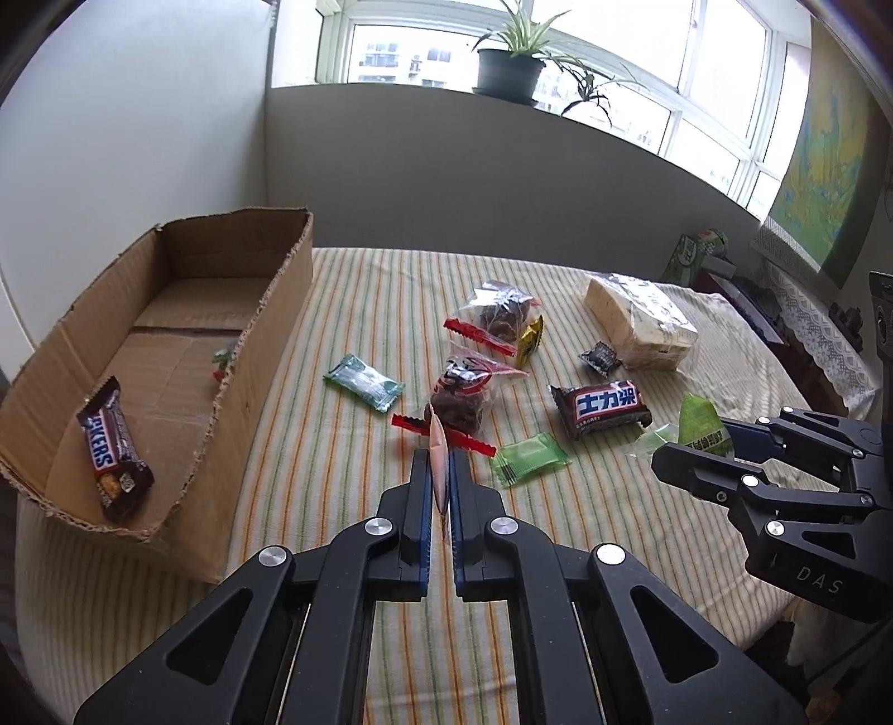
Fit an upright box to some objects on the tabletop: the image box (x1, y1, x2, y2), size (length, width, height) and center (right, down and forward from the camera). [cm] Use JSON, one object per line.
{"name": "clear plastic snack packet", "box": [392, 344, 528, 456], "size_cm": [8.0, 5.2, 3.2], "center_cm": [1.3, 1.5, 19.3]}

